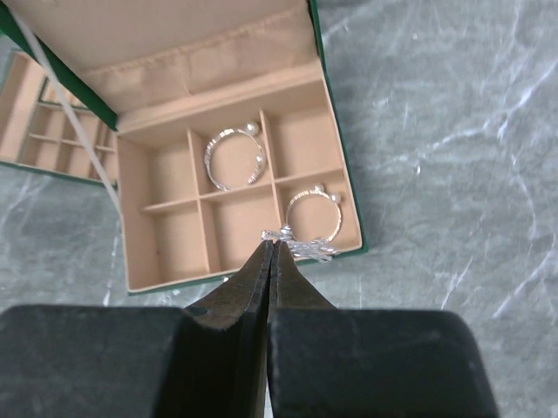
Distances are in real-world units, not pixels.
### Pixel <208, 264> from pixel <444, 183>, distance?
25.0 cm

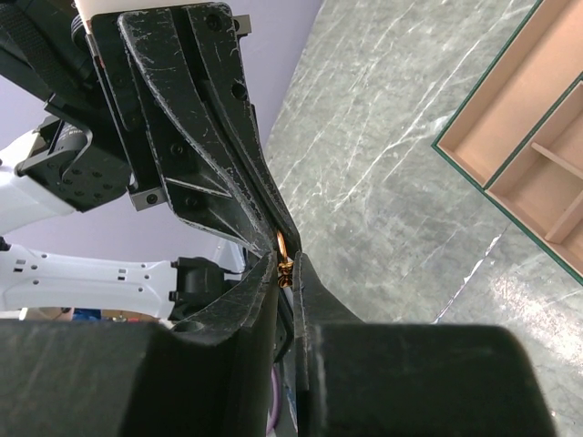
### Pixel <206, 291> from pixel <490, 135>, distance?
38.0 cm

